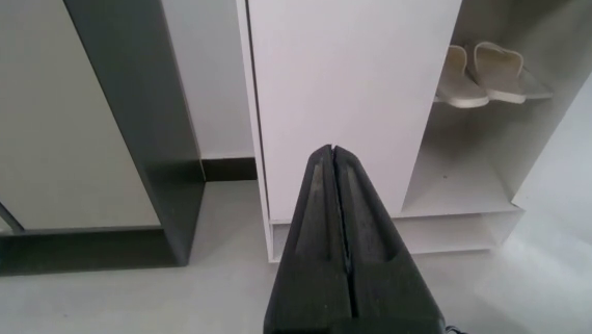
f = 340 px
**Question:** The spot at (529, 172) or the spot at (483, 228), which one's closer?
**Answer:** the spot at (529, 172)

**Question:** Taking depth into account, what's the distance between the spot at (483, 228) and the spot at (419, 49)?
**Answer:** approximately 47 cm

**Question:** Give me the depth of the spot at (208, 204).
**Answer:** approximately 81 cm

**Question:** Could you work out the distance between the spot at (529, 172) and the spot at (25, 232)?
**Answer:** approximately 89 cm

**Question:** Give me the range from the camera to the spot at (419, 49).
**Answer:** approximately 41 cm

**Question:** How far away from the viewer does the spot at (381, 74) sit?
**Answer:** approximately 43 cm

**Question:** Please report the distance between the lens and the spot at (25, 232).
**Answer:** approximately 60 cm

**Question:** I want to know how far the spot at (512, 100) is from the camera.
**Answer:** approximately 50 cm

